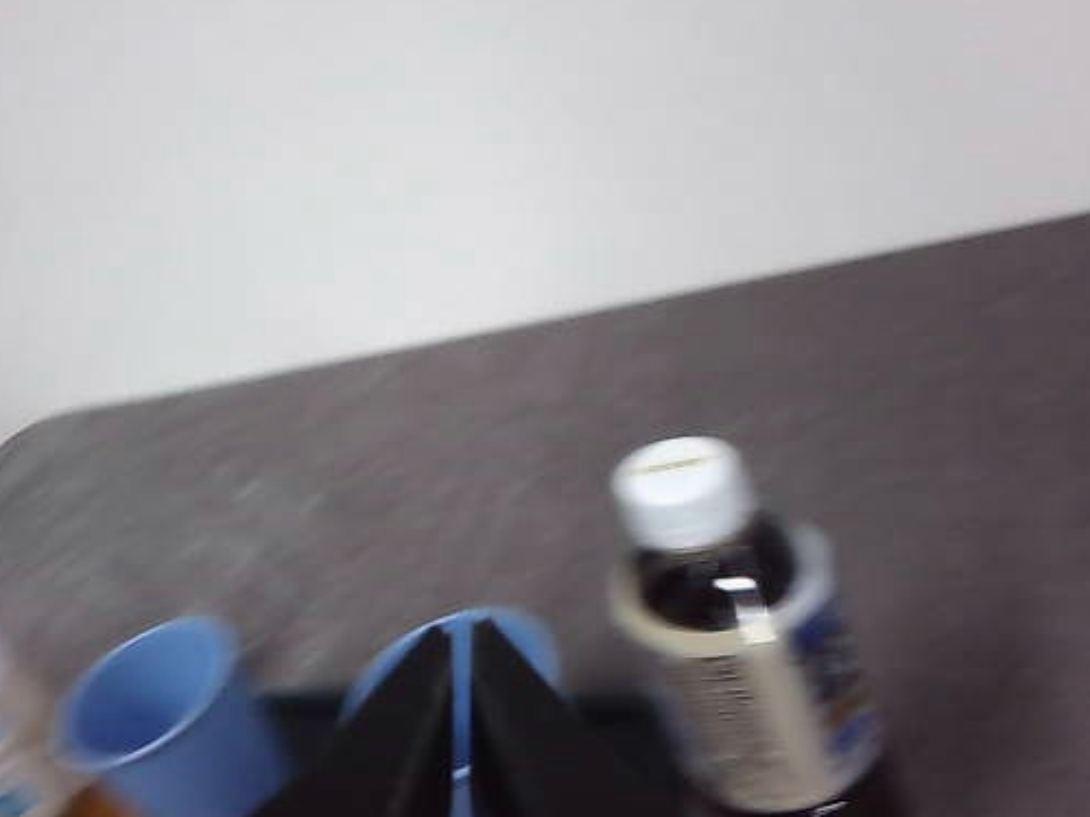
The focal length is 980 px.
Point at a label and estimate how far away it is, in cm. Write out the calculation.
Position in the image: (776, 728)
Opposite edges: (666, 704), (852, 648)
Size in the image = √((852 - 666)² + (704 - 648)²) = 194 px
Physical size ≈ 5.7 cm
Depth = focal length · physical size / size in the image = 980 · 5.7 / 194 = 28.8 cm
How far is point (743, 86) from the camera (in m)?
0.685
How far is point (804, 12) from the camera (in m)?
0.648
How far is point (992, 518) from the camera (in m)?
0.482
